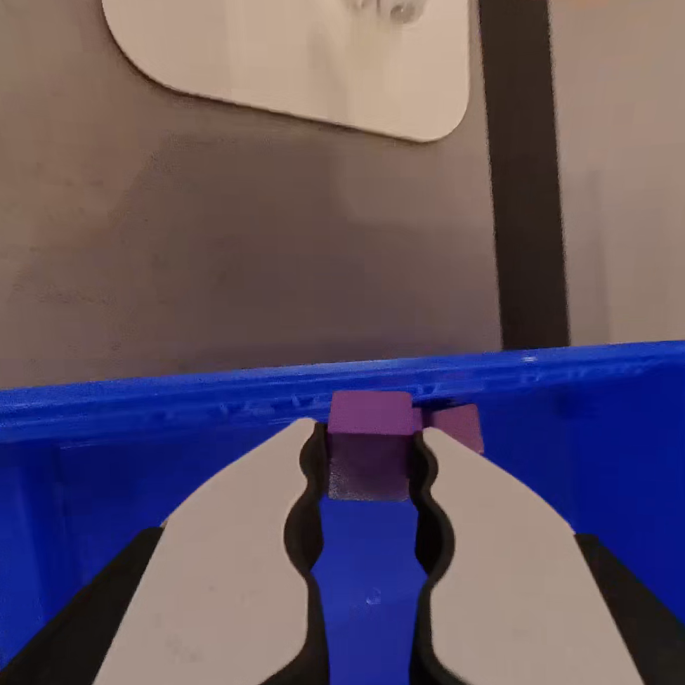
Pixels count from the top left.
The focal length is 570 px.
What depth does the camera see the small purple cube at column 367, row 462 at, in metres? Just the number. 0.129
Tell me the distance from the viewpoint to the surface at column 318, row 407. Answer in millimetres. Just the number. 198
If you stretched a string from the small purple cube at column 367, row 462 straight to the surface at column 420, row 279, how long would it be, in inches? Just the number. 7.2
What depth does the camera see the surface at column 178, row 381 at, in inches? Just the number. 6.0
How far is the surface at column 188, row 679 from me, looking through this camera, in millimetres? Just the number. 63
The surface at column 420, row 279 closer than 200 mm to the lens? no
